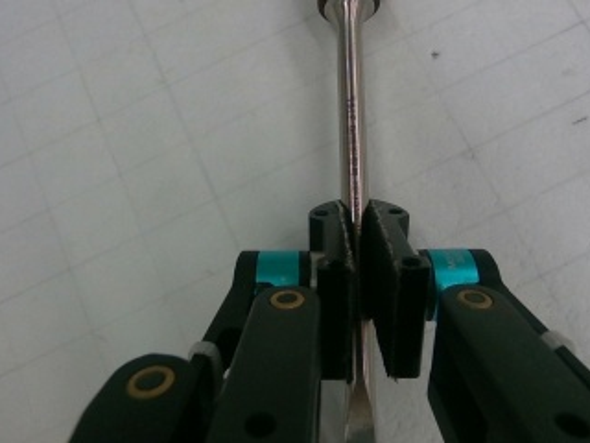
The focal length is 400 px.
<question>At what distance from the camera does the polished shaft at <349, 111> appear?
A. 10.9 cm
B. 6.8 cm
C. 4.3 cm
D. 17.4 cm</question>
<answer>A</answer>
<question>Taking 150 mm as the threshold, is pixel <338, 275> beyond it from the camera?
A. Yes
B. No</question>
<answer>B</answer>
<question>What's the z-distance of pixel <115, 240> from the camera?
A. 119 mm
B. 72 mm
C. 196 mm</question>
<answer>A</answer>
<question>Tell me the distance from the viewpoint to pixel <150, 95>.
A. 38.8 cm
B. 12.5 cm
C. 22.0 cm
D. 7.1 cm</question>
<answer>B</answer>
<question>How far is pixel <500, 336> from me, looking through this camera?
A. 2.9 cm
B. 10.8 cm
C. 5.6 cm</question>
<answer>C</answer>
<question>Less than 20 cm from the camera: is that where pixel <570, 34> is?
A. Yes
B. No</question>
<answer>A</answer>
